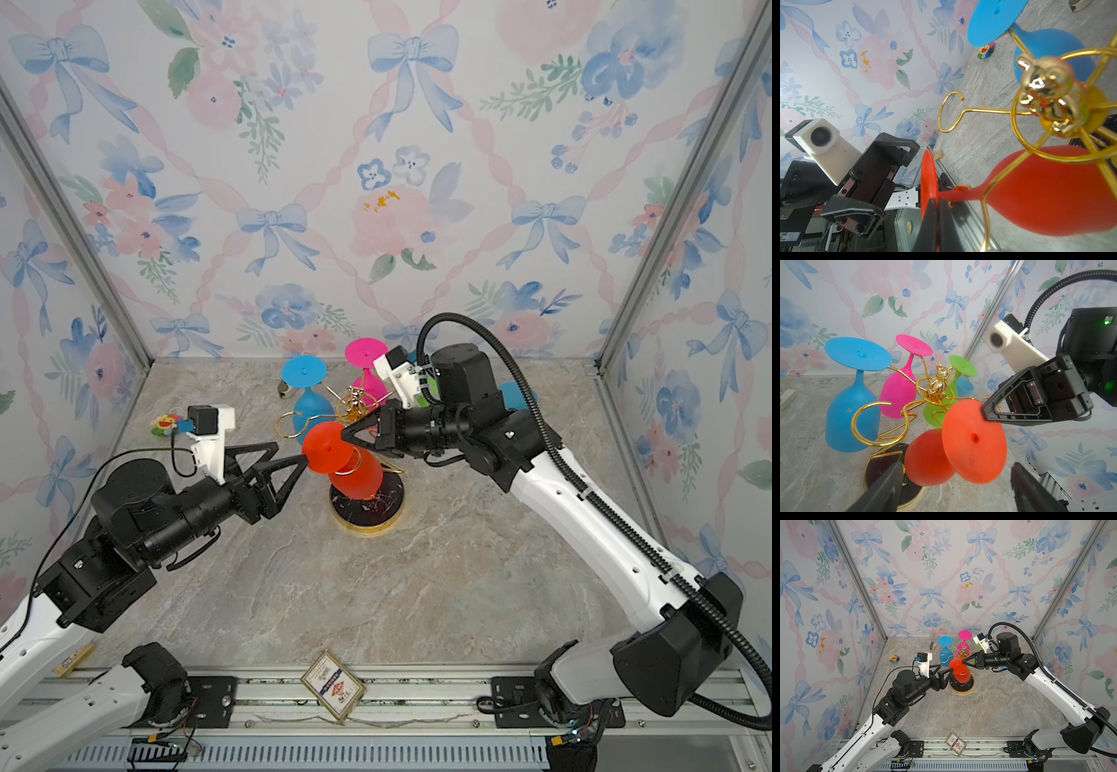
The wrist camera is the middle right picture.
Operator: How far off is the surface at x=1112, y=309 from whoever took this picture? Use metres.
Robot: I'd estimate 0.154 metres.
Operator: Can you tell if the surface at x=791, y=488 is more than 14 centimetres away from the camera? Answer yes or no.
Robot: yes
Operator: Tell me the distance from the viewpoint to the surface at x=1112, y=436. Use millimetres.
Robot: Somewhere near 487 millimetres.
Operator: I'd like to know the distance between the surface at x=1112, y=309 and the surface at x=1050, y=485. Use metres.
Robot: I'd say 0.722 metres.
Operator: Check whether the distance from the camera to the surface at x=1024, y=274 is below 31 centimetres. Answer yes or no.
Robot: no
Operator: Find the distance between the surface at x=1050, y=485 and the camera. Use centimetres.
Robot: 59.7 centimetres or so.
